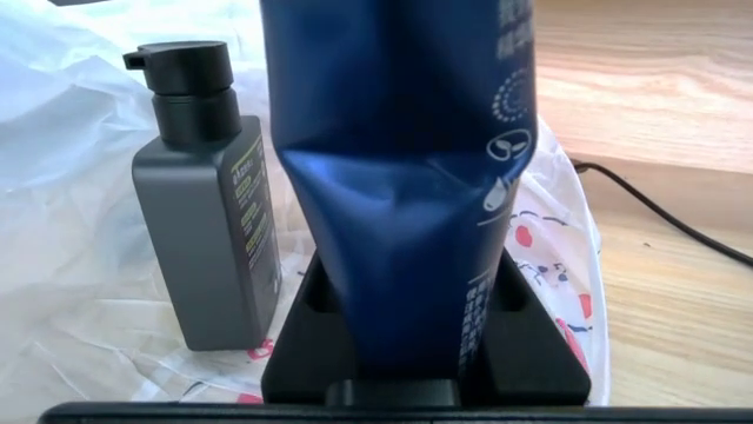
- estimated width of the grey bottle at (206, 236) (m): 0.052
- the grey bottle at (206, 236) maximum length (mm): 132
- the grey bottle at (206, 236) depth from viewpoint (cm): 14.7
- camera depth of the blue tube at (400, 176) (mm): 52
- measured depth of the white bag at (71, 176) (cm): 19.6
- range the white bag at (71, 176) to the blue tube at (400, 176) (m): 0.214
